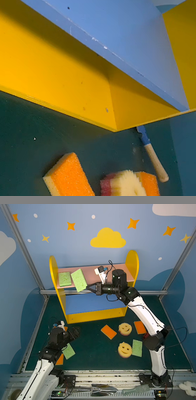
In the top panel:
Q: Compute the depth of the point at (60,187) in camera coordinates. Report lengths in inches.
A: 13.0 in
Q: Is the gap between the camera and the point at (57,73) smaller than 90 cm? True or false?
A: true
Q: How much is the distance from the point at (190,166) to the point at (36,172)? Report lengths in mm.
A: 684 mm
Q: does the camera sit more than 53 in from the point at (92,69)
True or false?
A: false
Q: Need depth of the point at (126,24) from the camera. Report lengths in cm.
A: 36.1 cm
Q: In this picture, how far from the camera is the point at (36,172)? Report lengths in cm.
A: 32.4 cm
